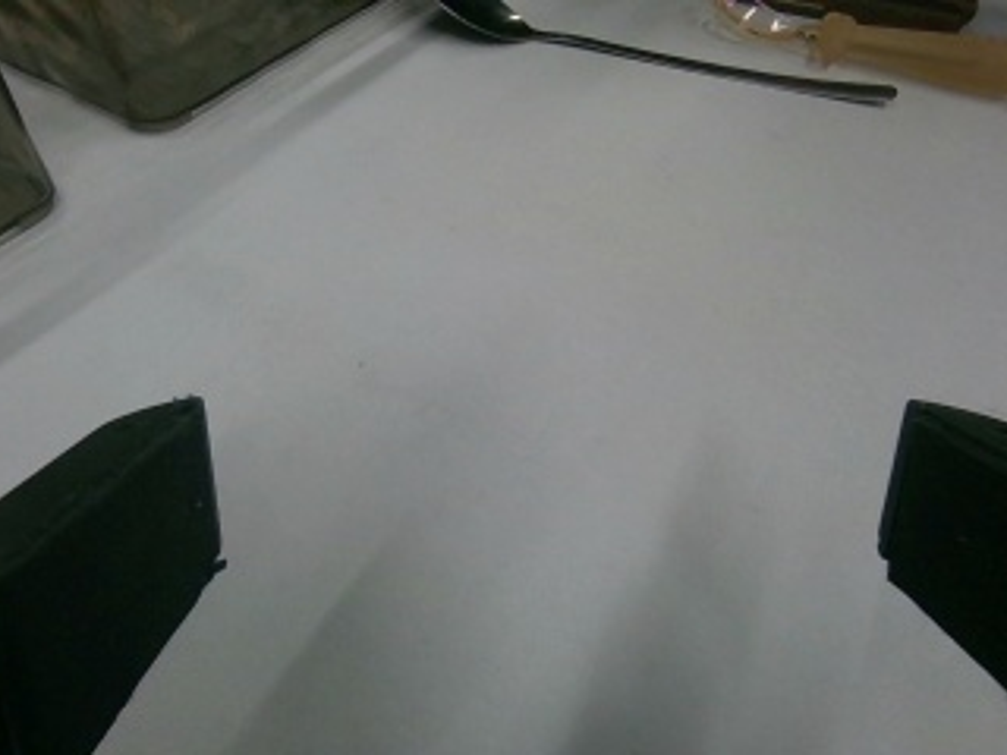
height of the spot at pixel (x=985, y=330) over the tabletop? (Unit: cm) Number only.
0.0
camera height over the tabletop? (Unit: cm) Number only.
12.5
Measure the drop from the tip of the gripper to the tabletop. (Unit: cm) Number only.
3.1
